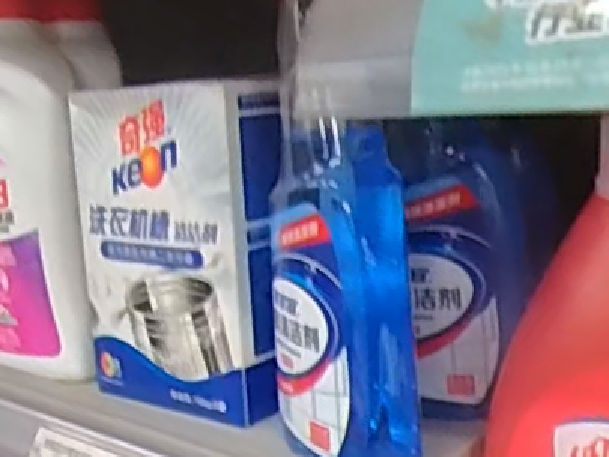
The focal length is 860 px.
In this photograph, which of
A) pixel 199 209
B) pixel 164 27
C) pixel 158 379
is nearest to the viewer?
pixel 199 209

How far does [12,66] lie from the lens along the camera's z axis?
47.3 cm

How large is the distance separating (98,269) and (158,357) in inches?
2.43

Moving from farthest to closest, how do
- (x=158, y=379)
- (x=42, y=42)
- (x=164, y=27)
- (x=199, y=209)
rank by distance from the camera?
(x=164, y=27), (x=42, y=42), (x=158, y=379), (x=199, y=209)

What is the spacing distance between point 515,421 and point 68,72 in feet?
1.029

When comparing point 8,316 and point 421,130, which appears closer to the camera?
point 421,130

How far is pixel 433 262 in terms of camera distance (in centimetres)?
39.5

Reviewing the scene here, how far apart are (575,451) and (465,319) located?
0.087 m

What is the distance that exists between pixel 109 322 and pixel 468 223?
0.201 meters

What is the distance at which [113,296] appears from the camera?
1.496 ft

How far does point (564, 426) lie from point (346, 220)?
4.48 inches

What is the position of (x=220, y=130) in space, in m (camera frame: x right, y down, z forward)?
(-0.039, -0.045, 0.393)

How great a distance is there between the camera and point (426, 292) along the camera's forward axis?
39.9cm

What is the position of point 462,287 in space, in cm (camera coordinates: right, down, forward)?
(7.2, 2.7, 39.4)

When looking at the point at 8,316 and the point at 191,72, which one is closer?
the point at 8,316

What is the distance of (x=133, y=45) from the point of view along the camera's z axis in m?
0.542

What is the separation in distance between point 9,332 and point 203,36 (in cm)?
22.7

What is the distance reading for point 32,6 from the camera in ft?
1.749

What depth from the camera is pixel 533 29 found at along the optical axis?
0.226 metres

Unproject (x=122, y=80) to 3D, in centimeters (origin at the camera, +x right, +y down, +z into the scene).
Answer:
(-11.1, -9.0, 52.3)

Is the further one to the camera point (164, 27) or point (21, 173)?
point (164, 27)

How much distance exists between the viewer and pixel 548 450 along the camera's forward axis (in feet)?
1.095

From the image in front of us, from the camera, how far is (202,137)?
399mm
